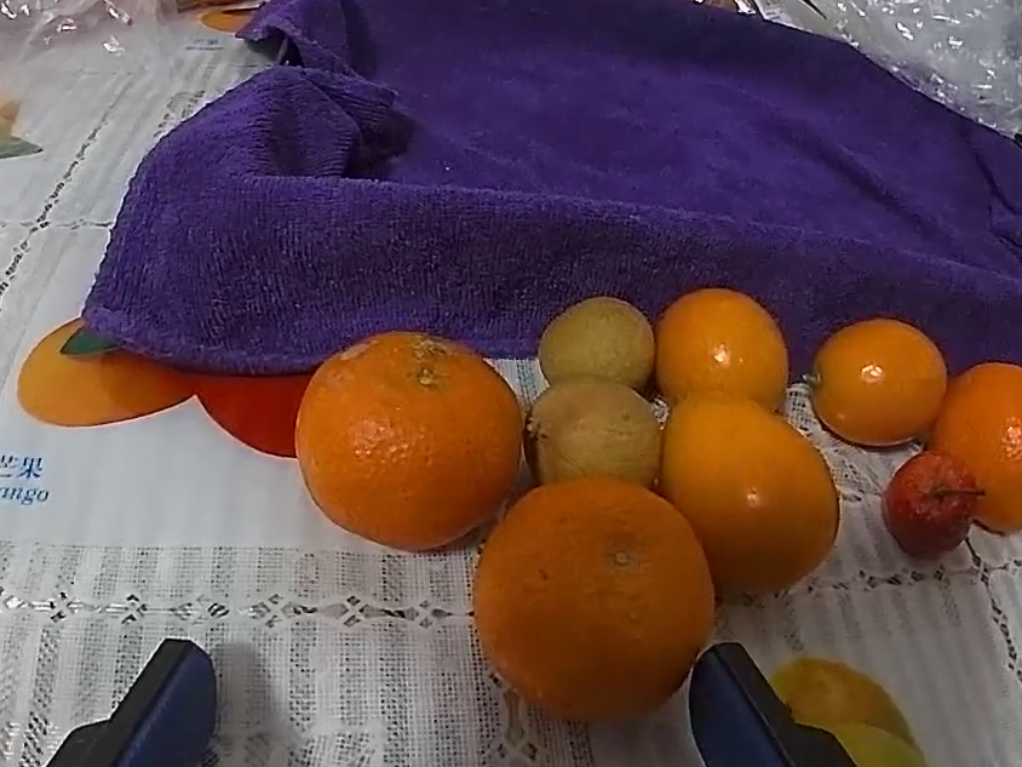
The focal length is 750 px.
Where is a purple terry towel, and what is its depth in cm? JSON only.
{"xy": [464, 153], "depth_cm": 22.2}
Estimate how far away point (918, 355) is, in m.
0.154
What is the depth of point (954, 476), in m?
0.141
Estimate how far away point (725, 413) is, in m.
0.136
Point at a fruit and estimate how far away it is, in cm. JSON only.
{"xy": [753, 486], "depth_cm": 12.6}
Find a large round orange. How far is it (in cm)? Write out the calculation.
Position in the image: (409, 427)
Edge pixels: (297, 418), (518, 462)
Size in the image = √((518 - 297)² + (462 - 418)²) = 225 px
True size ≈ 3.9 cm
Depth = focal length · true size / size in the image = 750 · 3.9 / 225 = 13.0 cm
